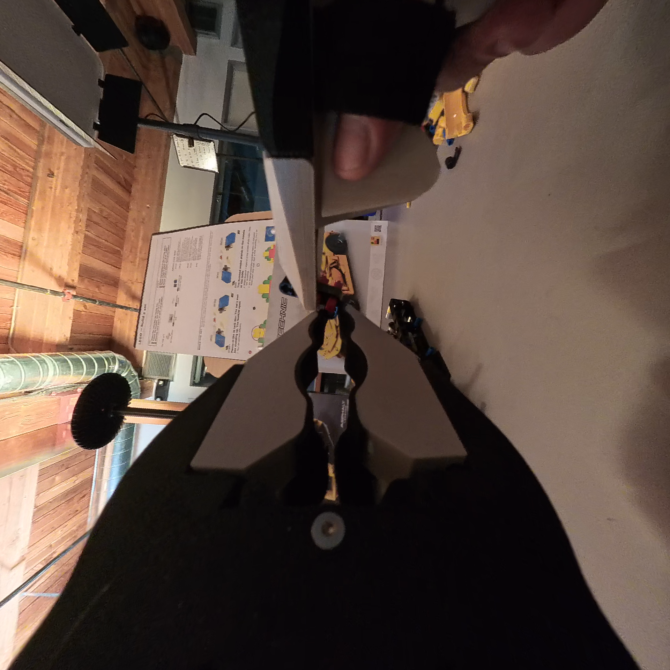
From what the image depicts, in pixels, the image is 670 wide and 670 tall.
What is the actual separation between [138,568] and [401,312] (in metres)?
0.29

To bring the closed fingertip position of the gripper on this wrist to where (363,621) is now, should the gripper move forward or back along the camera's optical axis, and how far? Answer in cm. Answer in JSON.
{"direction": "back", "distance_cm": 11.3}

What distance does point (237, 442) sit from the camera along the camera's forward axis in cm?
6.9

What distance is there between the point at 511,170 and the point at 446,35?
4.91 inches

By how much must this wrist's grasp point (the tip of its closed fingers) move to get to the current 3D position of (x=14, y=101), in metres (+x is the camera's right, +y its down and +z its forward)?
(-2.656, -1.922, 2.174)

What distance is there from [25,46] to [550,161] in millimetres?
798

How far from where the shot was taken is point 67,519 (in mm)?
3244

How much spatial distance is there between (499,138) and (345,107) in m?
0.16

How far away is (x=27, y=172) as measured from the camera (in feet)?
8.16

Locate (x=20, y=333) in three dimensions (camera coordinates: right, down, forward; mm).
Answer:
(-2730, -11, 2439)

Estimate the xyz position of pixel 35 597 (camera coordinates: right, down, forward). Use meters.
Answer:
(-2.997, 2.620, 2.809)

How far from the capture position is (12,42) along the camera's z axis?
0.44m

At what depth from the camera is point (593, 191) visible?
114mm

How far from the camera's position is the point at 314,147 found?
85 millimetres

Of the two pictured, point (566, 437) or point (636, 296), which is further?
point (566, 437)

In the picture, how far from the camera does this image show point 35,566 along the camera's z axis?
2.85 metres

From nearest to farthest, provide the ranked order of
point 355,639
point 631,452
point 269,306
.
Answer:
point 355,639, point 631,452, point 269,306

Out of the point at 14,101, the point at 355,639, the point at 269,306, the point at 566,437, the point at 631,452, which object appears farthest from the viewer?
the point at 14,101

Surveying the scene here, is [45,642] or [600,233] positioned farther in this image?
[600,233]

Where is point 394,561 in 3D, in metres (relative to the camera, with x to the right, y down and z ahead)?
(0.010, 0.037, 0.046)

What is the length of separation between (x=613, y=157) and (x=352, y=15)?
109 mm

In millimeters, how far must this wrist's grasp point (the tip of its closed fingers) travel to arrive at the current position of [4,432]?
3020

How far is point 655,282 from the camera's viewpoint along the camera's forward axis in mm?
89

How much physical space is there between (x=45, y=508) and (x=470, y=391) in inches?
179.16

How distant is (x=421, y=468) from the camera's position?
2.52 inches

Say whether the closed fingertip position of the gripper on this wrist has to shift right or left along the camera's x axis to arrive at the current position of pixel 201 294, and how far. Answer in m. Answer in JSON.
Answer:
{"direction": "left", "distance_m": 0.288}

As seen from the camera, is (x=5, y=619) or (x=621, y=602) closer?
(x=621, y=602)
